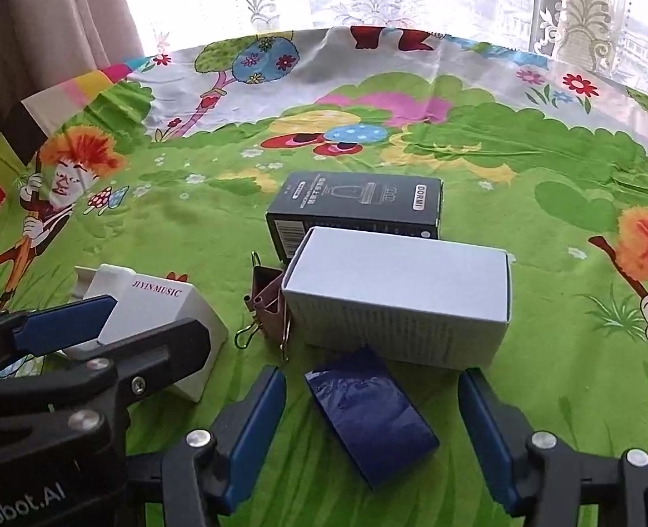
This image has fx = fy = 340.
[INFO] the point at column 636, row 432 range from camera: 91 mm
[INFO] the point at column 636, row 432–the point at column 492, row 9 distance: 480 mm
[INFO] the point at column 469, row 324 range from camera: 106 mm
[INFO] distance from camera to the point at column 492, row 9: 317 mm
[INFO] direct distance the point at column 180, row 165–the point at column 527, row 64: 384 mm
[INFO] the point at column 180, row 165 z distance from camera: 301 mm
